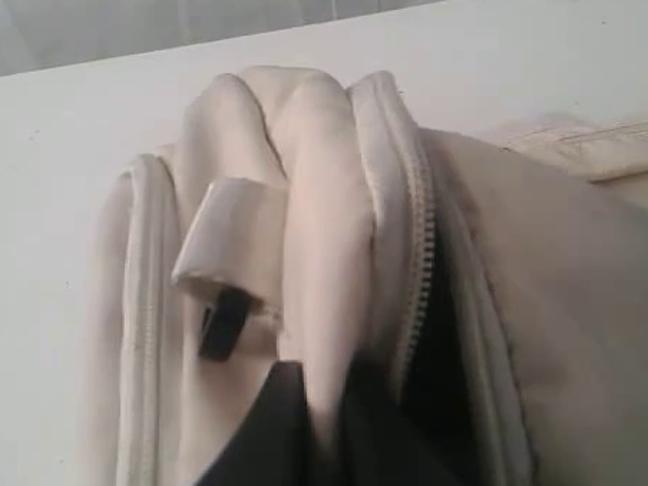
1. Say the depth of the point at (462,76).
around 57.2 cm
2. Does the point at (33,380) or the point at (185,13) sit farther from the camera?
the point at (185,13)
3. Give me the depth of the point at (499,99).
around 53.9 cm
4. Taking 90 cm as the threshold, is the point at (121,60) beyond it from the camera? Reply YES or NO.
NO
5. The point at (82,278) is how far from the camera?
around 45.3 cm
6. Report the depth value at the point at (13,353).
around 41.4 cm
